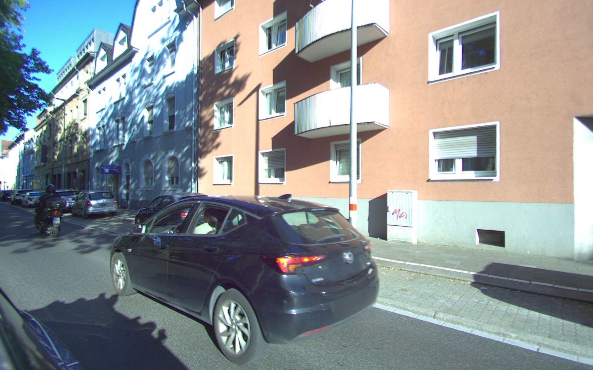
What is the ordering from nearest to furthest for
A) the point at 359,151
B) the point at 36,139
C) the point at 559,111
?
the point at 559,111, the point at 359,151, the point at 36,139

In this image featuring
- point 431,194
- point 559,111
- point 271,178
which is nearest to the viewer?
point 559,111

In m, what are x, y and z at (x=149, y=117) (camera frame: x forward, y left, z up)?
(21.34, 9.87, 4.45)

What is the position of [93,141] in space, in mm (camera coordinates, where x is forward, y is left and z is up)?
(29126, 18791, 3862)

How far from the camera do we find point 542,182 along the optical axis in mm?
6819

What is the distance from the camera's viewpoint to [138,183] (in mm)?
21754

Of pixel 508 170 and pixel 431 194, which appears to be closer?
pixel 508 170

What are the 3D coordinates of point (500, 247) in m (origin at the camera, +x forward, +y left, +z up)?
(7.30, -4.94, -1.46)

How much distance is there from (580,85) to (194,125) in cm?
1547

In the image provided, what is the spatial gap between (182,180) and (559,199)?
1642 cm

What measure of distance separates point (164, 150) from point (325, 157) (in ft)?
40.6

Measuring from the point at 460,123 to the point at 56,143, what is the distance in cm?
4735

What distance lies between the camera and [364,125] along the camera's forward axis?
9.16m

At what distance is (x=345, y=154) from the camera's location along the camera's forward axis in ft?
35.3

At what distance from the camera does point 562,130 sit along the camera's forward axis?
660cm

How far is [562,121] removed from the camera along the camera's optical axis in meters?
6.60

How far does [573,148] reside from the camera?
6456mm

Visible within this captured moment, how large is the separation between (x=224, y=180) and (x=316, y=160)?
592cm

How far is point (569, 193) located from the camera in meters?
6.51

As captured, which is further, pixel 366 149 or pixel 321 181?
pixel 321 181

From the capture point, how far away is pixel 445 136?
8356mm

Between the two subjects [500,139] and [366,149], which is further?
[366,149]

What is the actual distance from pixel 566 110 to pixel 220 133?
41.5 feet
